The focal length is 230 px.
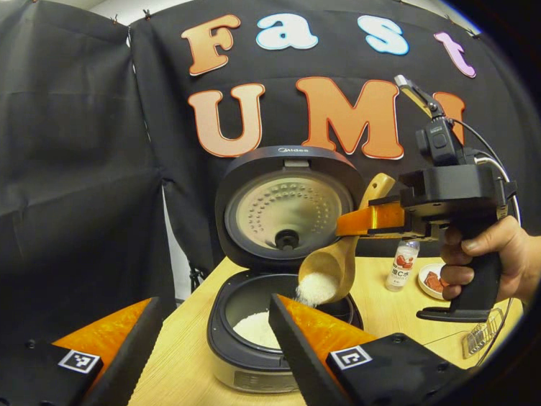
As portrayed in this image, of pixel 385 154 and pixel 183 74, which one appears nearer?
pixel 385 154

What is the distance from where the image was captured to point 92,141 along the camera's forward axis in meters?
0.58

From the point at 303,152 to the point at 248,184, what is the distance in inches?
3.52

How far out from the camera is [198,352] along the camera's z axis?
0.35 metres

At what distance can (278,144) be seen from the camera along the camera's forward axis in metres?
0.79

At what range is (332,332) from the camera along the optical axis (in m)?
0.10

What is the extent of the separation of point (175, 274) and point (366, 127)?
1.21m

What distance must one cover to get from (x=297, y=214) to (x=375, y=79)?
65.1 cm

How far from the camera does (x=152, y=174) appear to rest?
35.22 inches

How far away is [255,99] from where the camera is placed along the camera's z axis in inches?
29.87

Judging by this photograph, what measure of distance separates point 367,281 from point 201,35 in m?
1.23

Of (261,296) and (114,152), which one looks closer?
(261,296)

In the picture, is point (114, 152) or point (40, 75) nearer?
point (40, 75)

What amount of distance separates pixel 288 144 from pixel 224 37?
587 millimetres

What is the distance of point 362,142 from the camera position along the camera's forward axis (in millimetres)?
707

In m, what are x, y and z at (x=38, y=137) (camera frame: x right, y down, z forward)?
(-0.621, -0.220, 0.364)

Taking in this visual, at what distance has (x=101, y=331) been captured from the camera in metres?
0.07

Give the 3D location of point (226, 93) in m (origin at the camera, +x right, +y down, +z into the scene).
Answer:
(-0.144, -0.477, 0.778)

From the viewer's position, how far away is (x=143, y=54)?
2.494ft

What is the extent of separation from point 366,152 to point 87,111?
962 mm

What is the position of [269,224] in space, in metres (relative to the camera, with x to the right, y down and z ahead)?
(-0.001, 0.041, 0.383)

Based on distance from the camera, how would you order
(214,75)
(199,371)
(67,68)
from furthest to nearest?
1. (214,75)
2. (67,68)
3. (199,371)

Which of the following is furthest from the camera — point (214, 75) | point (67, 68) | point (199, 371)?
point (214, 75)
